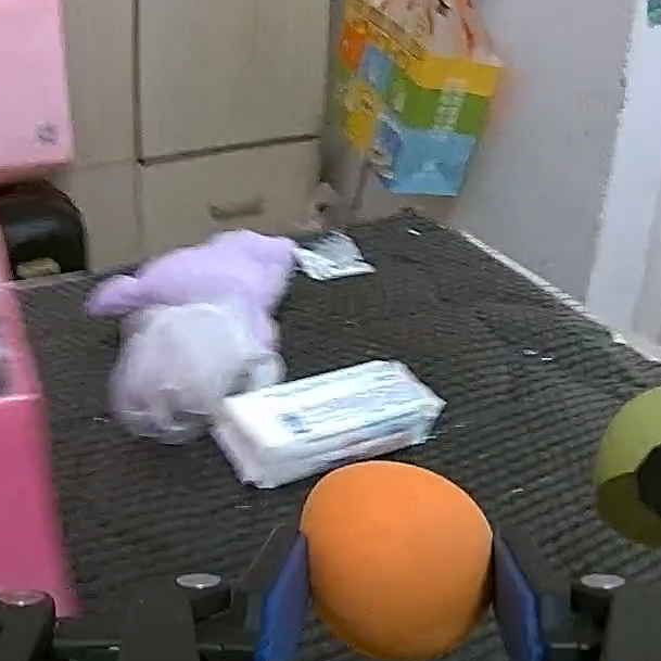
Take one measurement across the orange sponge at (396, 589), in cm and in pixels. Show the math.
Actual size: about 3.8 cm
Endpoints: (396, 462), (396, 660)
Size in the image = 660 - 462 = 198 px
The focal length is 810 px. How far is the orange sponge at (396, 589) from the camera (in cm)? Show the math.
Depth = focal length * actual size / size in the image = 810 * 3.8 / 198 = 15.5 cm
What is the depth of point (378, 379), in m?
0.363
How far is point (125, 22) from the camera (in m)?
1.089
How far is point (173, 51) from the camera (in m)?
1.160
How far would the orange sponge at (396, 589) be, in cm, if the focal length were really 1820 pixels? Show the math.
Depth = focal length * actual size / size in the image = 1820 * 3.8 / 198 = 34.9 cm
